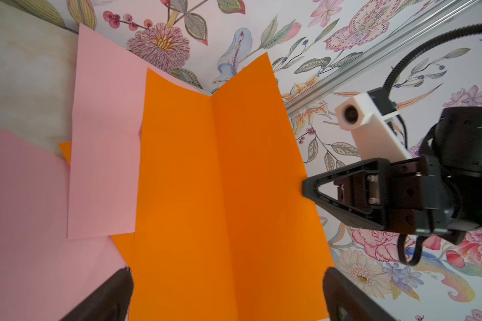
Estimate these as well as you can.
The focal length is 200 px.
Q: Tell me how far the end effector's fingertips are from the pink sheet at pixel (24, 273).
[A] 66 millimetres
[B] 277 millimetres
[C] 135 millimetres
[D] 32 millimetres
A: [C] 135 millimetres
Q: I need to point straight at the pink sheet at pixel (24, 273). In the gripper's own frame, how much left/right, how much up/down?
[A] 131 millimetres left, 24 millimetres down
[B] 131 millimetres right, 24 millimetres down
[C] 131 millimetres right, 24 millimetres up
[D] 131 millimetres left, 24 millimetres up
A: [A] 131 millimetres left, 24 millimetres down
